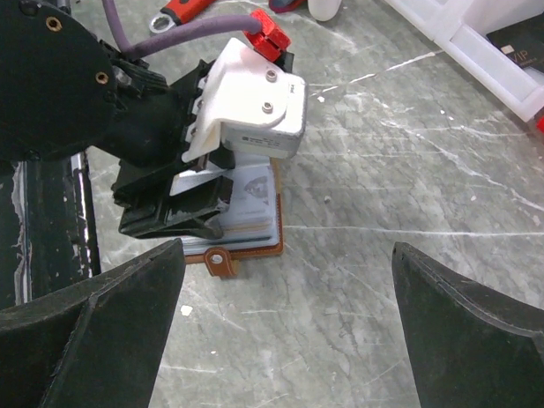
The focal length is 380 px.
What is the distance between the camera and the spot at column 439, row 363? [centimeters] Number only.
9.7
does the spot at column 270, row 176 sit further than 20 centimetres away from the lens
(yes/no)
yes
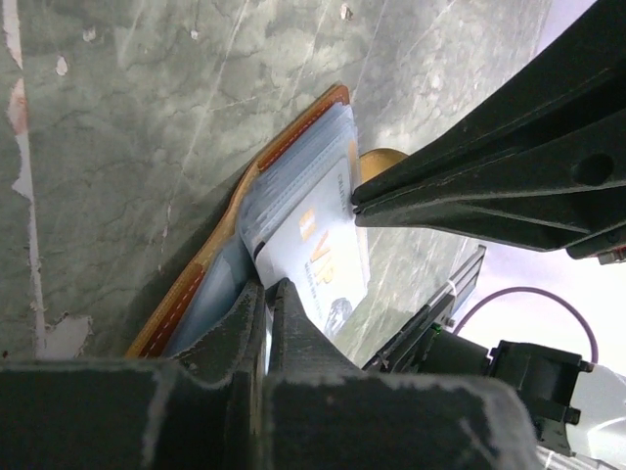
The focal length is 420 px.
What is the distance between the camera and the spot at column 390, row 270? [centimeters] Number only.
30.7
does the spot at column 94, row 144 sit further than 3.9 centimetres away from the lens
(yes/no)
yes
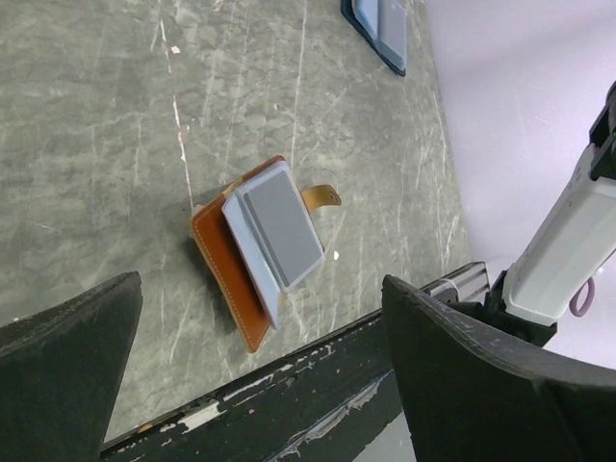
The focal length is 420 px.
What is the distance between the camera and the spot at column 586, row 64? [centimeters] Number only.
68.8
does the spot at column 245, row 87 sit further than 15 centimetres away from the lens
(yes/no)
yes
